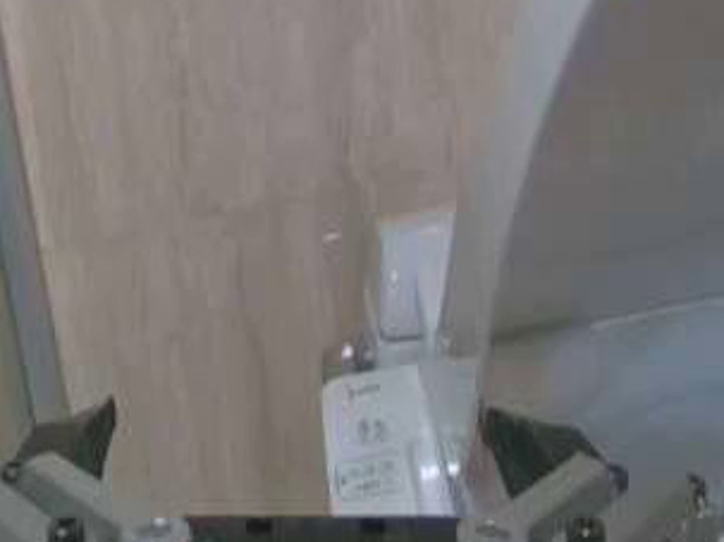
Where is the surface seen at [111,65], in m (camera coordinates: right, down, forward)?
(-0.278, -0.170, 0.830)

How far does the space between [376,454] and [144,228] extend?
0.38 metres

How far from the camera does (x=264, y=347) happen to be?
0.93 meters

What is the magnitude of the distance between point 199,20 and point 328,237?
0.24m

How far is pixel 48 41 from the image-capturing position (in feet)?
2.68

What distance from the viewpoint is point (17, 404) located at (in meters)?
0.85

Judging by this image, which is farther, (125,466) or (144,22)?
(125,466)

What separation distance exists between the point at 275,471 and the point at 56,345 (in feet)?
0.94

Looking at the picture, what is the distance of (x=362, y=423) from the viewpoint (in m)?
0.68

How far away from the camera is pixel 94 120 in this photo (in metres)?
0.84

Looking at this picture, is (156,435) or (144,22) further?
(156,435)

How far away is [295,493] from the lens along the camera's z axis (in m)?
0.97

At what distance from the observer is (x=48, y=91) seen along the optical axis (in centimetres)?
83.0

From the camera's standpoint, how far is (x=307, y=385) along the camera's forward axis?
941 mm

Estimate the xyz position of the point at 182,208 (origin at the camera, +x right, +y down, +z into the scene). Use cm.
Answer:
(-20.6, -5.3, 87.8)

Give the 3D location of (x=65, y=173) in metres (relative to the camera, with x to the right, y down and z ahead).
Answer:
(-0.337, -0.083, 0.854)

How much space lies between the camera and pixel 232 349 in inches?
36.39

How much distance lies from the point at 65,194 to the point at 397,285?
395mm

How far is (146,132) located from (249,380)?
0.25 meters

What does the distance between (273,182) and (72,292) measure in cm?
25.5
